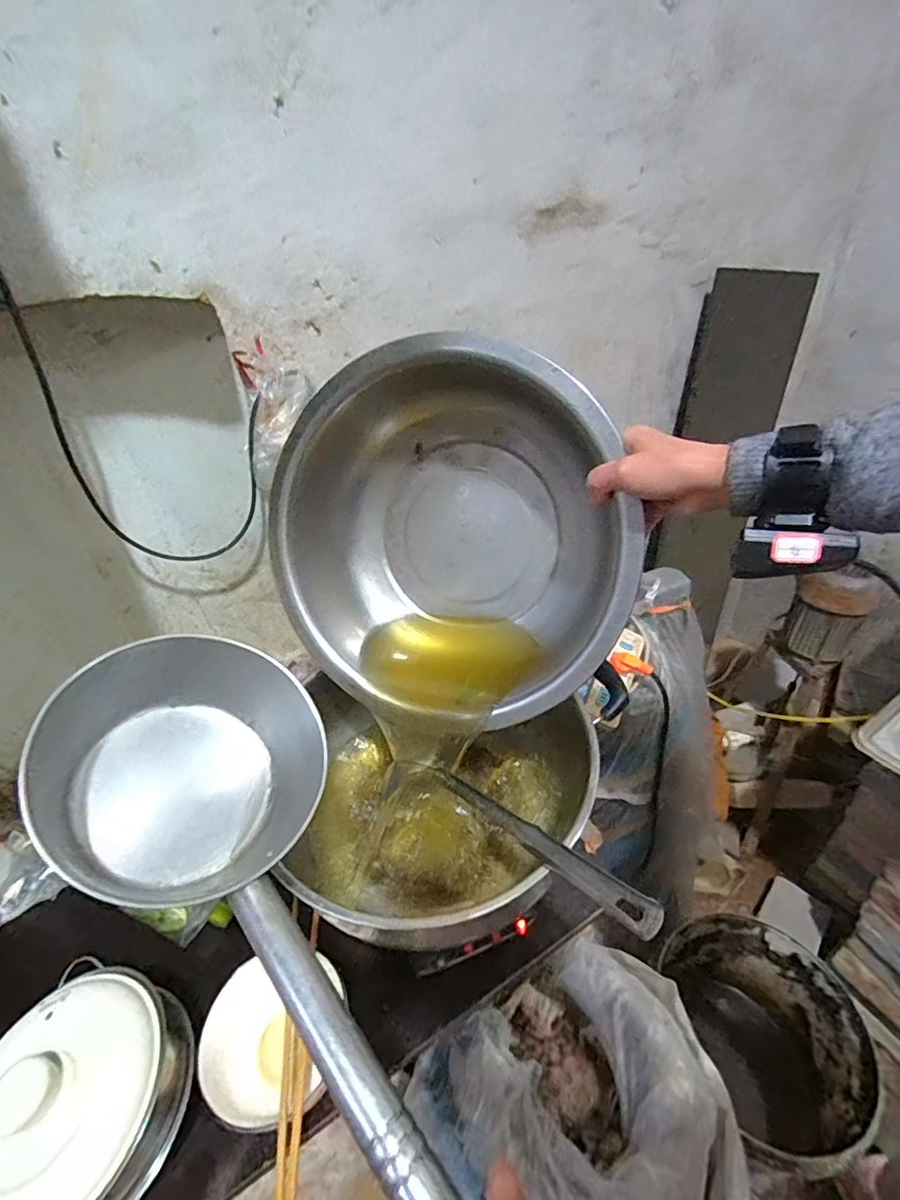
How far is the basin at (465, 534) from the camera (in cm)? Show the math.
Endpoints: (486, 338), (486, 730)
Physical size ~ 40.3 cm
Apparent size = 730 - 338 = 392 px
Focal length ~ 510 px
Depth = focal length * physical size / apparent size = 510 * 40.3 / 392 = 52.4 cm
